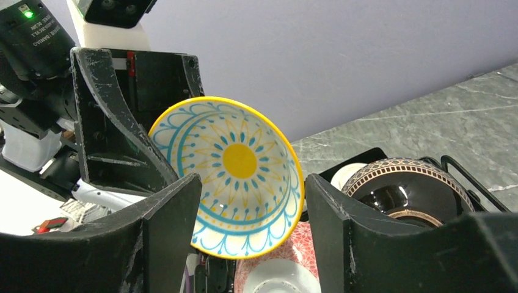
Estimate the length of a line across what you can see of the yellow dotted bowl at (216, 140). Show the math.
Physical size: about 11.4 cm
Opposite edges: (204, 97), (264, 253)
Size in pixels = sqrt((264 - 204)^2 + (253 - 97)^2) = 167 px
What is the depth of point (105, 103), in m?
0.177
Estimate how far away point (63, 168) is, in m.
0.488
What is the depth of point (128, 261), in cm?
7.1
